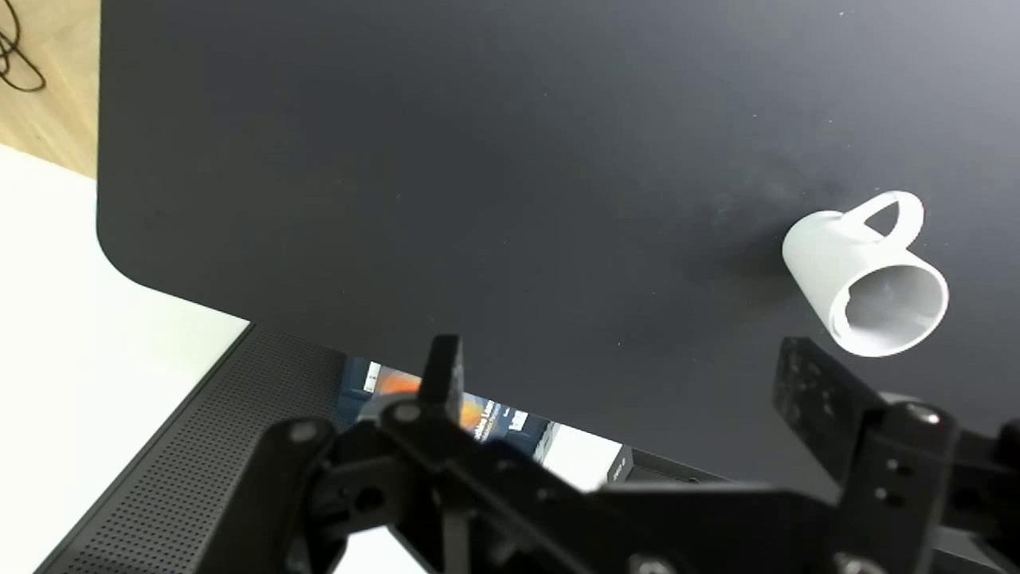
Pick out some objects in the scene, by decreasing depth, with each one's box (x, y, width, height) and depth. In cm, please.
1. blue book: [335, 358, 223, 104]; 99.6 cm
2. black perforated metal panel: [38, 326, 305, 248]; 89.6 cm
3. white mug: [783, 191, 165, 166]; 51.7 cm

